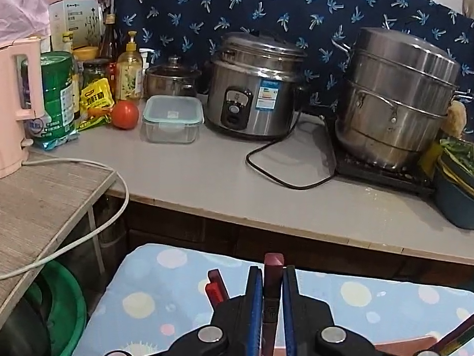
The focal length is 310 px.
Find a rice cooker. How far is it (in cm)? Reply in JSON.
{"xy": [254, 84], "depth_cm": 70.8}
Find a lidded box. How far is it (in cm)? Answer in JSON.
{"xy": [173, 118], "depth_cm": 67.4}
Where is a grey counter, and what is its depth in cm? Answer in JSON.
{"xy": [191, 165], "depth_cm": 64.8}
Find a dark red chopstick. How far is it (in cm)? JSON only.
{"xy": [274, 270], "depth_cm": 11.5}
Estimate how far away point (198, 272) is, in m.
0.459
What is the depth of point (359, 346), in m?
0.068
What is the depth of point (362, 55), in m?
0.650
